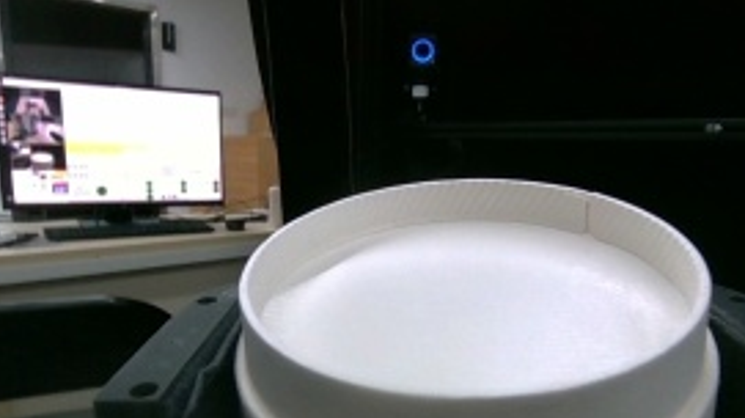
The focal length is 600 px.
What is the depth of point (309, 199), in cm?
158.8
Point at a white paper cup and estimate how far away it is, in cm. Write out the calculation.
Location: (476, 356)
Endpoints: (243, 394), (713, 394)
Apparent size = 713 − 243 = 470 px
Actual size ≈ 5.8 cm
Depth = focal length × actual size ÷ apparent size = 600 × 5.8 ÷ 470 = 7.4 cm
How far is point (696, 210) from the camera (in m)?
1.084
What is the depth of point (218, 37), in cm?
479.2
